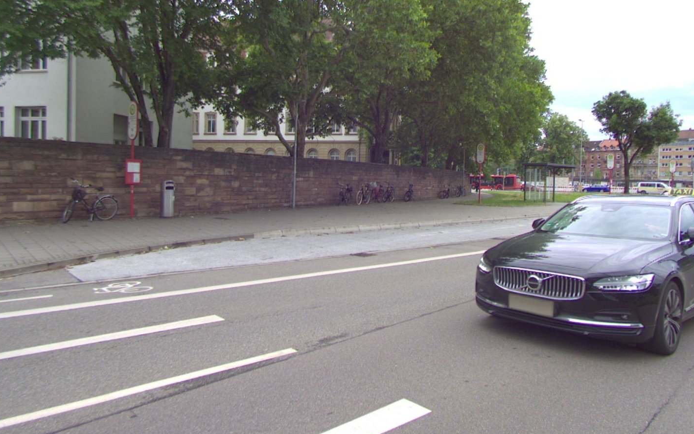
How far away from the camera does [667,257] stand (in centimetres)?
473

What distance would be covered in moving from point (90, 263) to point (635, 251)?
8.70m

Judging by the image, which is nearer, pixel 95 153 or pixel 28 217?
pixel 28 217

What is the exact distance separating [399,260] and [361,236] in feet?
13.2

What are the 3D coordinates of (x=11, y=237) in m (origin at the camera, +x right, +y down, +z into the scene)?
(-7.52, 0.44, 10.68)

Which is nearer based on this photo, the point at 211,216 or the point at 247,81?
the point at 211,216

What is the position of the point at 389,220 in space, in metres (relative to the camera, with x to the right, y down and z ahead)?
(1.48, 0.12, 17.33)

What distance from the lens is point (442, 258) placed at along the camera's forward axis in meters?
10.7

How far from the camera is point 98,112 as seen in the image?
22454 mm

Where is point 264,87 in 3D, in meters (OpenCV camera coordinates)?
(-3.39, -5.09, 19.46)

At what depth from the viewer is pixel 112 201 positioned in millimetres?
14688

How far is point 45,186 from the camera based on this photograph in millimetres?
13282

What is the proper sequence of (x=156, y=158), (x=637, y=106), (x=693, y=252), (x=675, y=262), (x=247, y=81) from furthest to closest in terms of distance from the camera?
(x=637, y=106), (x=247, y=81), (x=156, y=158), (x=693, y=252), (x=675, y=262)

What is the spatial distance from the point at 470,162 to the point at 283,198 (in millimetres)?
37518

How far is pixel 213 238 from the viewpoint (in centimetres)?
1219

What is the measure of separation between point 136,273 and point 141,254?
70.0 inches

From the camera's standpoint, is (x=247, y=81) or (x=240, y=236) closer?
(x=240, y=236)

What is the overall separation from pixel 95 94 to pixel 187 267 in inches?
674

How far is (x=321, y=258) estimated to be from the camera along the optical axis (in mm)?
10609

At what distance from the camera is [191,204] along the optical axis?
1710 centimetres

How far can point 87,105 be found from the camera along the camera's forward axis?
21.7 m

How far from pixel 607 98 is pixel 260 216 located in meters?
49.2

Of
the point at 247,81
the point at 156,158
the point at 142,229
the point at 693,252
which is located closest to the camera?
the point at 693,252
